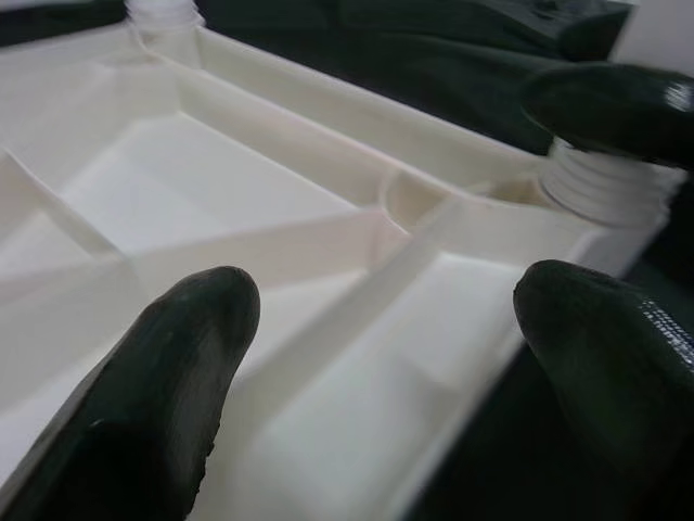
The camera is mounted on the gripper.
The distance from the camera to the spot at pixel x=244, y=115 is 9.3in.
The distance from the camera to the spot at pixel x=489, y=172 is 8.0in.
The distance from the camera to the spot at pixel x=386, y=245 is 7.1in.
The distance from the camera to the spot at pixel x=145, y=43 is 11.1in.
